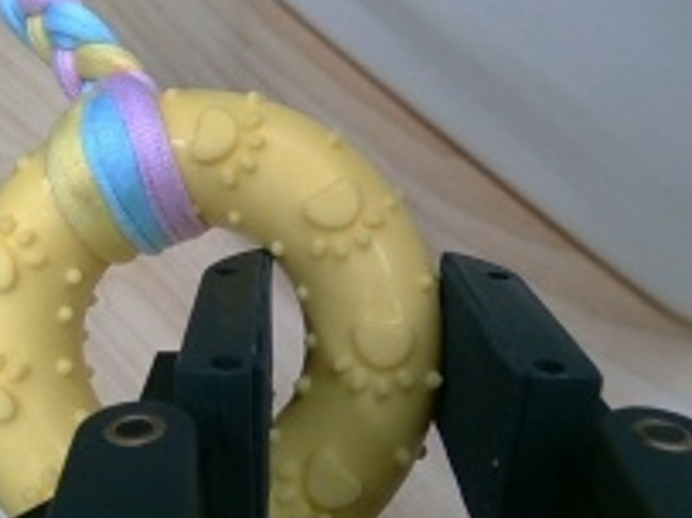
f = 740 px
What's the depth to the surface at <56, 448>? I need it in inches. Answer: 3.6 in
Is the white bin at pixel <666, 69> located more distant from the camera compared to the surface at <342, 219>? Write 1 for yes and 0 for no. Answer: 1
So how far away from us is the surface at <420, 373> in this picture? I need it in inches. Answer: 3.7 in
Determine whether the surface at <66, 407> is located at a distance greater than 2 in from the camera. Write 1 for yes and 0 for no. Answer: 1
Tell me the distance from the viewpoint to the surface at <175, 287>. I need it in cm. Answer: 24.2 cm
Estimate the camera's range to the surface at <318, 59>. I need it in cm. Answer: 28.2 cm
